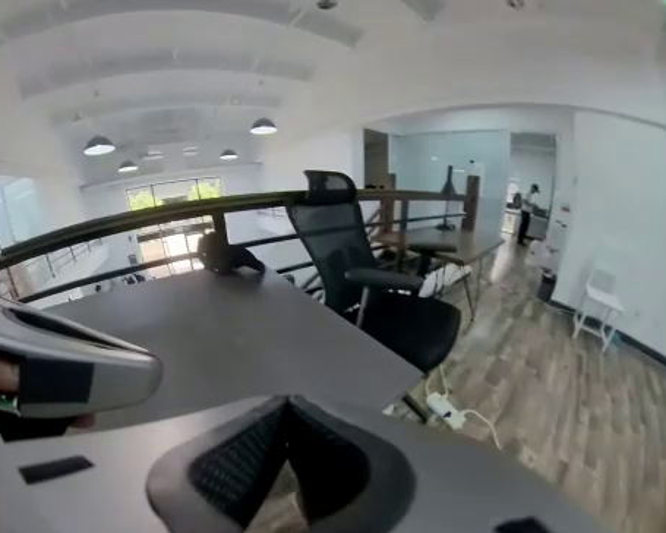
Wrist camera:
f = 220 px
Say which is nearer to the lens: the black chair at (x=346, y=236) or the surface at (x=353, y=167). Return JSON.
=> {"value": "black chair at (x=346, y=236)"}
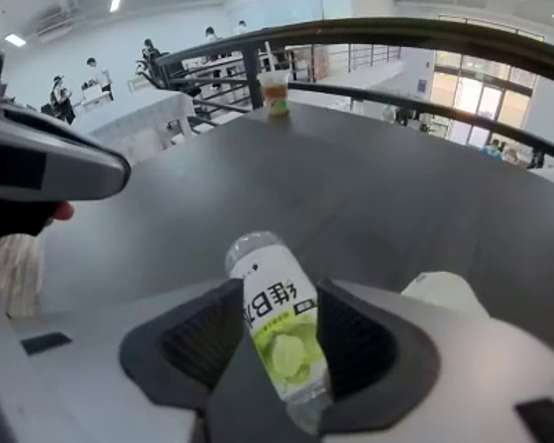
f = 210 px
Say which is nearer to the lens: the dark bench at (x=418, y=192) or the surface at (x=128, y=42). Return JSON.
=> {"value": "dark bench at (x=418, y=192)"}
